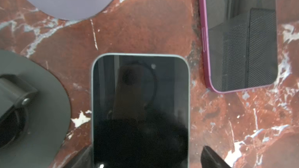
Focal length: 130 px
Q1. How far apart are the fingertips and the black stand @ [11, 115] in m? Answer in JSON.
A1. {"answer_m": 0.090}

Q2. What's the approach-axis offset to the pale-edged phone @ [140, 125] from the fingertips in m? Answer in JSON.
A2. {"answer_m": 0.009}

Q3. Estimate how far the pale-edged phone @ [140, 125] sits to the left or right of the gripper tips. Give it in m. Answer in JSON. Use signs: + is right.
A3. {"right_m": -0.004}

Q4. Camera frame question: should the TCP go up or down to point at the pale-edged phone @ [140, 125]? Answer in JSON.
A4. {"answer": "up"}

